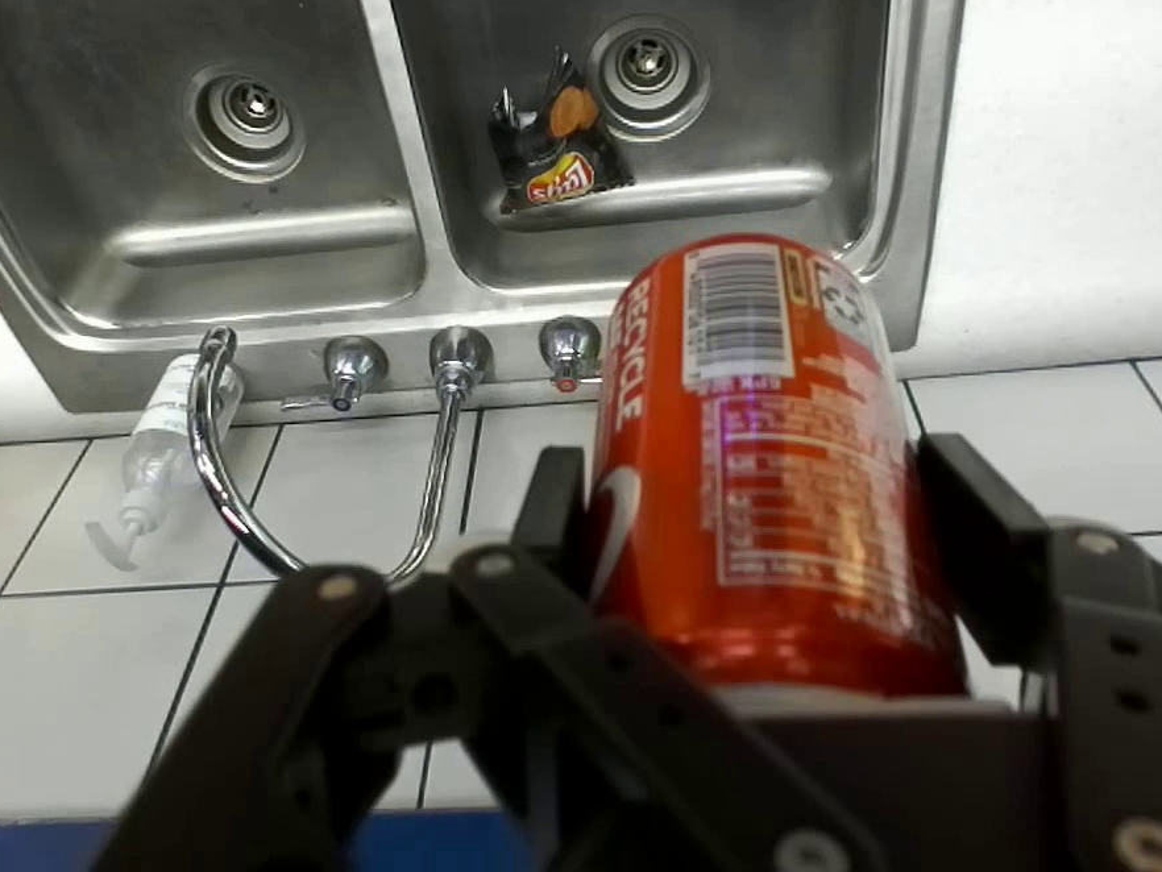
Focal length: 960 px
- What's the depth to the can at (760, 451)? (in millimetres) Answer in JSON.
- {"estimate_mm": 137}
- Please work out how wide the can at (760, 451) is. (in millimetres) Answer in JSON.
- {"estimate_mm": 49}
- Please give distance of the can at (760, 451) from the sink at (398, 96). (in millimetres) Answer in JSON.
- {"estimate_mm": 673}
